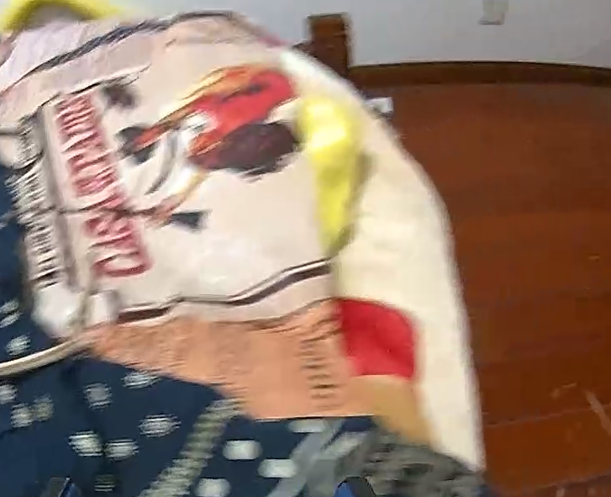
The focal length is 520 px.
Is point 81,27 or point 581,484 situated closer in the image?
point 81,27

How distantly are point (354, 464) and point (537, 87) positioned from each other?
5.576ft

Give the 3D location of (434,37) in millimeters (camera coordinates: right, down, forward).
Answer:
(419, -665, 1490)

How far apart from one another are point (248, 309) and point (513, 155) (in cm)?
118.3

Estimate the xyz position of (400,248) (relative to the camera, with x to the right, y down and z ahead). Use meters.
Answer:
(0.079, -0.002, 0.425)

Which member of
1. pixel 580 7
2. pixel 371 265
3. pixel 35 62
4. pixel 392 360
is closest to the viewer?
pixel 392 360

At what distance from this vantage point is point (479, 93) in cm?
151.2

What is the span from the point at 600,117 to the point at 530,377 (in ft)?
3.409

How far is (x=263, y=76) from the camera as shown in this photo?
1.544 ft

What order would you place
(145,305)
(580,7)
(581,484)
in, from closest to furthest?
1. (145,305)
2. (581,484)
3. (580,7)

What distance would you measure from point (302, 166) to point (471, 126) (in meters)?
1.144

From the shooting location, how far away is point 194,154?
15.85 inches

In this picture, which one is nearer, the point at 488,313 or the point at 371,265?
the point at 371,265

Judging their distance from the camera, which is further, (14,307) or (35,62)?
(35,62)

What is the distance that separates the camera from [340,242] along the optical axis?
15.87 inches

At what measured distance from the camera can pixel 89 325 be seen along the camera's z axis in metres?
0.290

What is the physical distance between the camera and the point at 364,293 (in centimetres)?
38.1

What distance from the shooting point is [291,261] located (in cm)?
34.7

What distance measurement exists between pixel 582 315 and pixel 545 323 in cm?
9.5

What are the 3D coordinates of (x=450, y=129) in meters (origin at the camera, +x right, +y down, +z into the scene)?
(0.411, -0.341, 1.384)

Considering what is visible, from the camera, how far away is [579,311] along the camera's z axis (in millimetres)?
957

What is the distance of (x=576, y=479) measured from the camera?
0.726 metres

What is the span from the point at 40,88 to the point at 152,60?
15.0 centimetres
